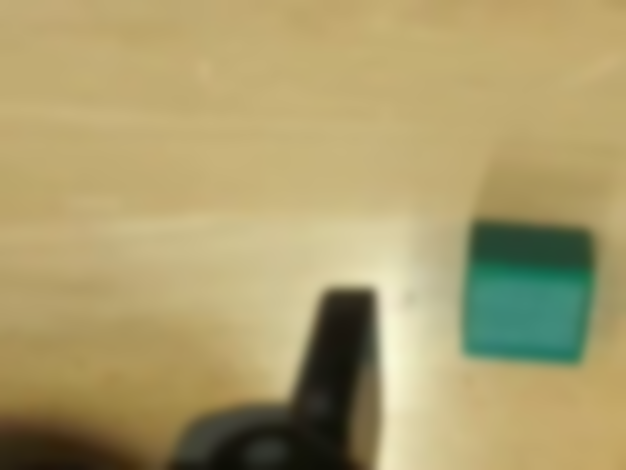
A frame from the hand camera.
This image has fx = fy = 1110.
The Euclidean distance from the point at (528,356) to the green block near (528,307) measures 0.018m.
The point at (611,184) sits 0.344m from the camera.
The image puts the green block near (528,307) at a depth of 0.333m.
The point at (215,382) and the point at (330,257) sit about 0.070m from each other.
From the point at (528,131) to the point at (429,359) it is 0.095m.
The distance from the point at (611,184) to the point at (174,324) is 0.160m.
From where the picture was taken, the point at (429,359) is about 0.391m away.
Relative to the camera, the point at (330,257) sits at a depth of 0.376m.
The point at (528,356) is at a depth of 0.342m.
